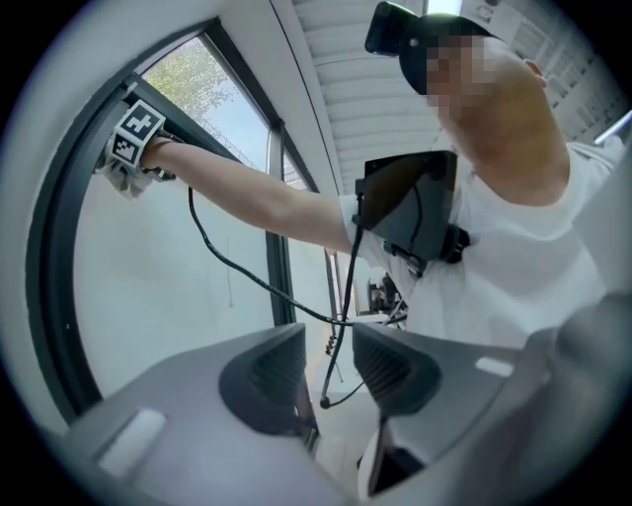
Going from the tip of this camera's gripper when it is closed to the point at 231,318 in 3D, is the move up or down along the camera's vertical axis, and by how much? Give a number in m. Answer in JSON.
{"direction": "down", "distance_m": 0.180}

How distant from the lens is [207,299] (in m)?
0.37

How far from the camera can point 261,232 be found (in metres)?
0.69

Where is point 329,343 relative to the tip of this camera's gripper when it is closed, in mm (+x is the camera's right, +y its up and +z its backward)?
(87, -783, -1084)

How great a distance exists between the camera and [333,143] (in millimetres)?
1262

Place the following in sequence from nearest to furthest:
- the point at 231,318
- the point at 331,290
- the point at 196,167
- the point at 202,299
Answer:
the point at 196,167 → the point at 202,299 → the point at 231,318 → the point at 331,290

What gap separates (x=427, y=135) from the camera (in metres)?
1.21

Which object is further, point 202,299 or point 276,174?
point 276,174

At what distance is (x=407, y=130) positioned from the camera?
118.9cm

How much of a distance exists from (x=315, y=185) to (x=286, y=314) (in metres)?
1.66

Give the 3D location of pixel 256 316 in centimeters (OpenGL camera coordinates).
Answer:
(-25.5, -27.5, -55.2)

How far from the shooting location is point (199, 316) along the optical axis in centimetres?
33.0

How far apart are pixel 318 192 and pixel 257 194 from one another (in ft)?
6.26

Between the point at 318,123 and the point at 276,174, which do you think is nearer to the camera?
the point at 276,174

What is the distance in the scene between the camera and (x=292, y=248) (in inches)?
40.94

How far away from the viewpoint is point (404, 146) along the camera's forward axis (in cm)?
141.9

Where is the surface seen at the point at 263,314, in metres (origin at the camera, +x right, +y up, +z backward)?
(-0.241, -0.284, -0.595)

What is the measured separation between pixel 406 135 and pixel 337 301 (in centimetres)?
231.1

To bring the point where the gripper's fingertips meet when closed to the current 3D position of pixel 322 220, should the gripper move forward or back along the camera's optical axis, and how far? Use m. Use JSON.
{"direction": "forward", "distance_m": 0.142}

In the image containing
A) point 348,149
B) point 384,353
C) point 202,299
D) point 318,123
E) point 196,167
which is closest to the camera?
point 384,353

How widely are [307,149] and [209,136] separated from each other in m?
1.14

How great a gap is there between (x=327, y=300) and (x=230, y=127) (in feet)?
5.97

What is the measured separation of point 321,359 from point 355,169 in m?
2.17

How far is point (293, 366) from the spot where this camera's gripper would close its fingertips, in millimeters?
44

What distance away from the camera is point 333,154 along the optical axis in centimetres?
140.3

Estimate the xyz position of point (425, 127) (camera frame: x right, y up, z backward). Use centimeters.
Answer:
(113.1, 129.5, -110.6)

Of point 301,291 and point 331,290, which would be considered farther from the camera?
point 331,290
